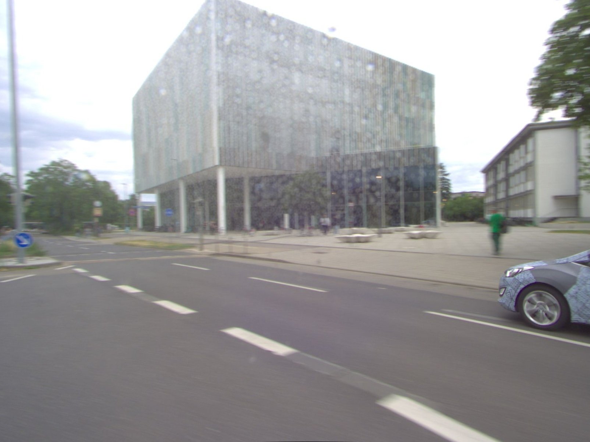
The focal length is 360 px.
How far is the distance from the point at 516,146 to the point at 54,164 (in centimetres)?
8675

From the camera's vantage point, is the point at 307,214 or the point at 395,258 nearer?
the point at 395,258

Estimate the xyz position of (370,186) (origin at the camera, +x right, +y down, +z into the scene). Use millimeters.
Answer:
(10342, -4486, 49157)

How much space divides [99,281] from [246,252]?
9.10 meters

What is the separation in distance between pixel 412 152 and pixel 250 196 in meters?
24.3

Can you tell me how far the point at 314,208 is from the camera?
103ft

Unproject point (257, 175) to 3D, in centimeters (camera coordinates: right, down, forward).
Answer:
(-552, -641, 5367)

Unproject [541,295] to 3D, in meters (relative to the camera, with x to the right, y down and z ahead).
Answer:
(3.62, 1.06, 5.19)

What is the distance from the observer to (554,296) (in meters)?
4.92

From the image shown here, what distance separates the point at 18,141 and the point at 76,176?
76.2 m

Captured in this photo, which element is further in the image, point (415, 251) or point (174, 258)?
point (174, 258)

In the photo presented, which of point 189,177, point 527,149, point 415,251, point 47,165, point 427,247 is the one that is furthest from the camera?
point 47,165

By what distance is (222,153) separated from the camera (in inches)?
1738

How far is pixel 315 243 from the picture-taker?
24098 mm

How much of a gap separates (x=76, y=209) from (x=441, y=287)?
87.9 m

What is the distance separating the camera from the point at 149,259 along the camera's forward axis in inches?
704

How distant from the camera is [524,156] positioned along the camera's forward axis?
148ft

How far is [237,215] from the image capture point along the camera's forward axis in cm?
6918

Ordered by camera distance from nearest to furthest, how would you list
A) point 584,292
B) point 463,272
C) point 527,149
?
point 584,292
point 463,272
point 527,149

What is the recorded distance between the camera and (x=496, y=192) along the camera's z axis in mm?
66986

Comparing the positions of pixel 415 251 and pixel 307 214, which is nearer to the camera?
pixel 415 251

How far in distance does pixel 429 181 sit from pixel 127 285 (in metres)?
43.1

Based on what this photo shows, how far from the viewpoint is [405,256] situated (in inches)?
577
